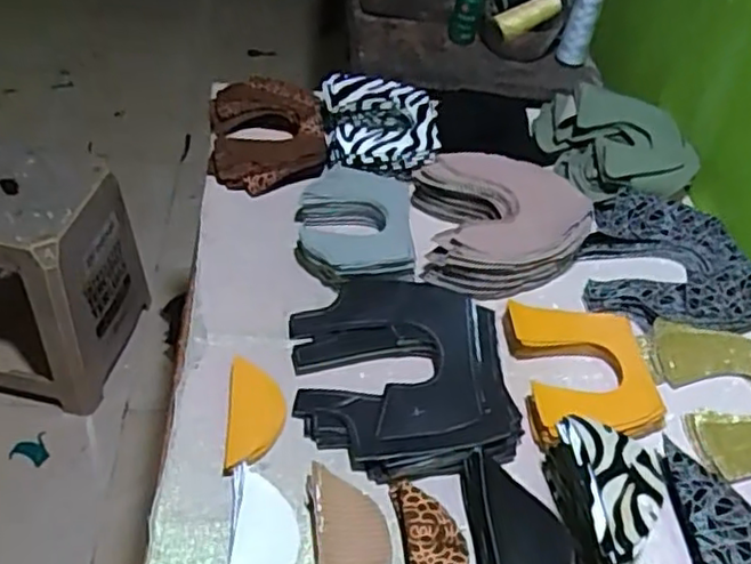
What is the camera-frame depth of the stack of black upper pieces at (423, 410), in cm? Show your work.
Edges: (292, 413), (520, 413)
Physical size across the line of sight ≈ 20.7 cm
Size in the image = 520 − 292 = 228 px
Focal length ≈ 750 px
Depth = focal length × physical size / size in the image = 750 × 20.7 / 228 = 68.1 cm
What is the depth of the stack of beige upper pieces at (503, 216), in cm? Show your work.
Edges: (411, 203), (592, 203)
Physical size across the line of sight ≈ 20.0 cm
Size in the image = 592 − 411 = 181 px
Depth = focal length × physical size / size in the image = 750 × 20.0 / 181 = 82.9 cm
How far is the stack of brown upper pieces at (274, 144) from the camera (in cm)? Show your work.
Edges: (258, 77), (258, 196)
Physical size across the line of sight ≈ 14.6 cm
Size in the image = 196 − 77 = 119 px
Depth = focal length × physical size / size in the image = 750 × 14.6 / 119 = 92.0 cm
